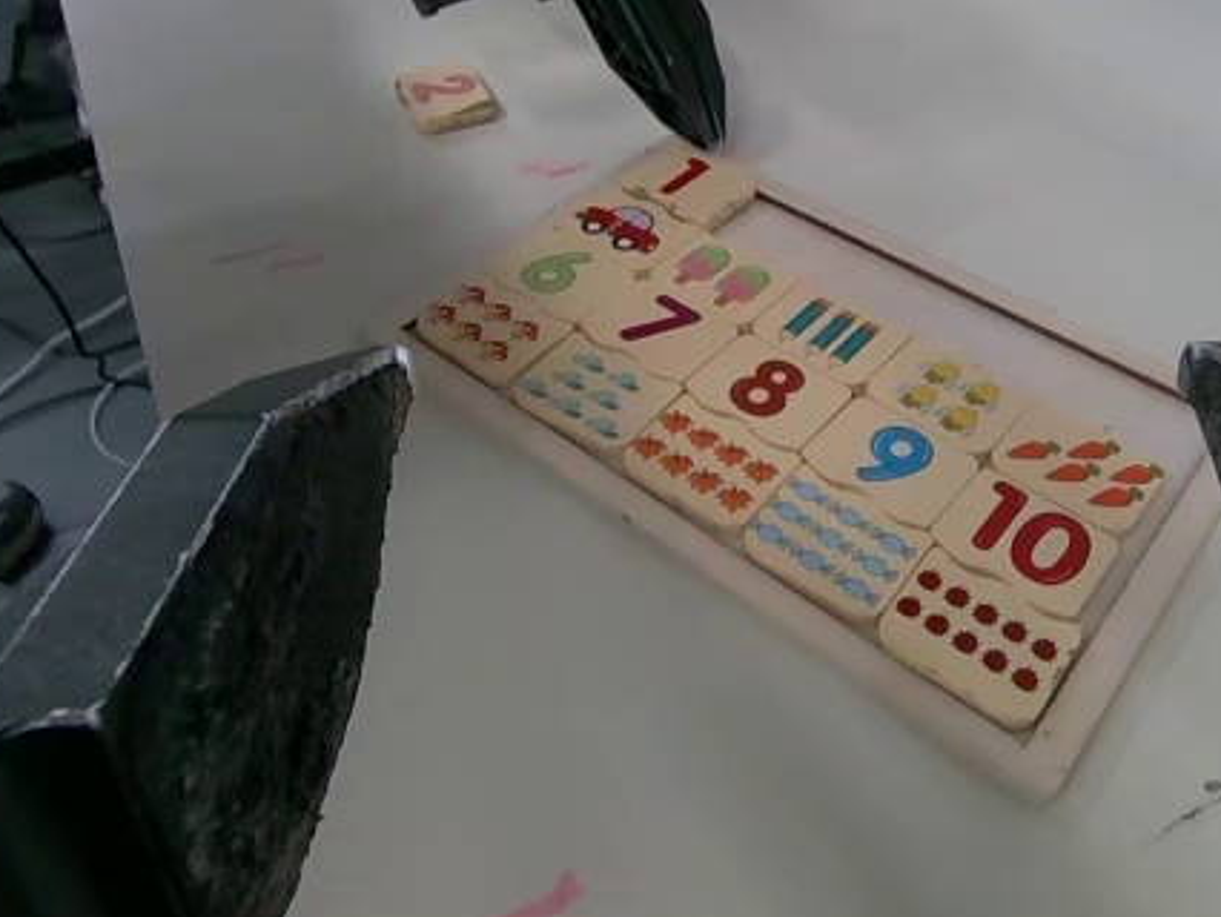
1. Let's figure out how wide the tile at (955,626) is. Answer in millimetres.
Best guess: 36 mm.
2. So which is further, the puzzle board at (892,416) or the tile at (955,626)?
The puzzle board is further away.
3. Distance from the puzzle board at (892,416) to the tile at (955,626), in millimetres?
That's roughly 59 mm.
